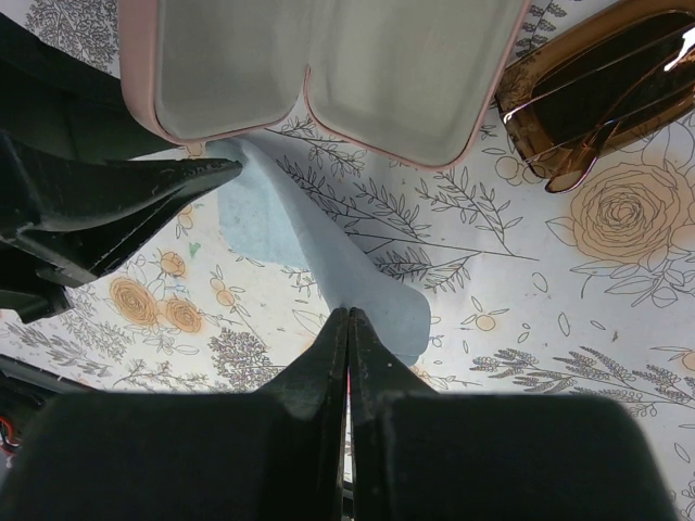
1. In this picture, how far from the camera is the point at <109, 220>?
Around 12 centimetres.
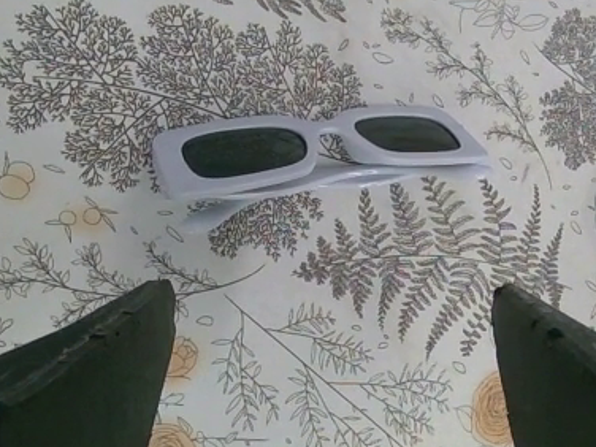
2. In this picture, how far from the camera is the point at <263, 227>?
Around 28 centimetres.
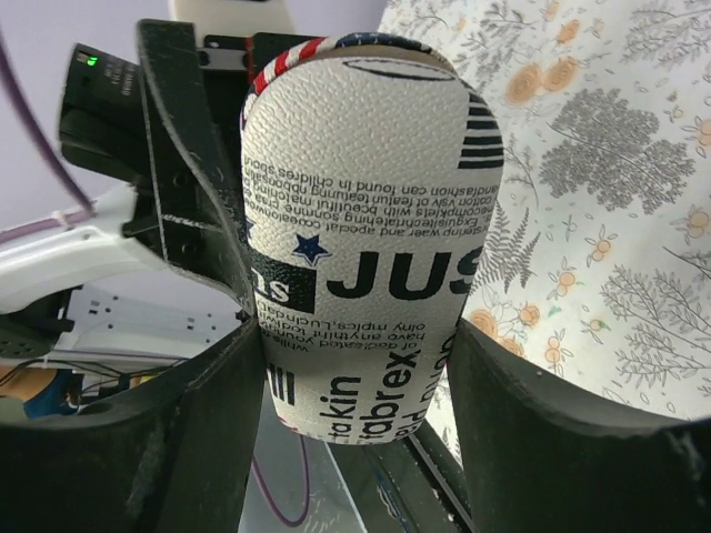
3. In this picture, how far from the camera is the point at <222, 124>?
Around 21 centimetres.
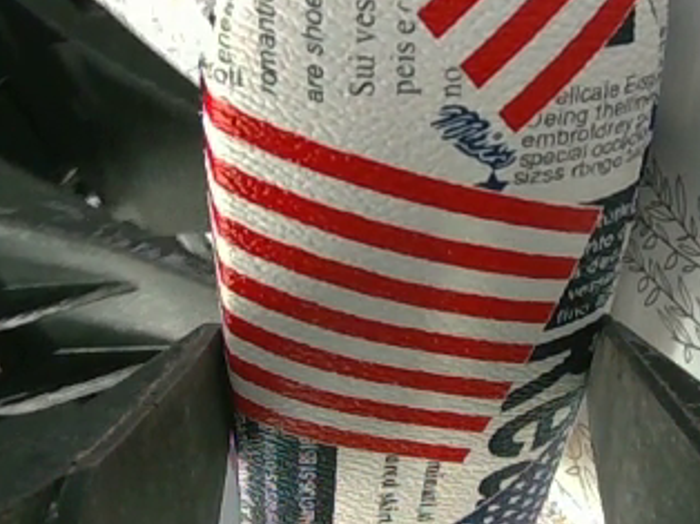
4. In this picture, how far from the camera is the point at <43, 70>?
Around 21 centimetres.
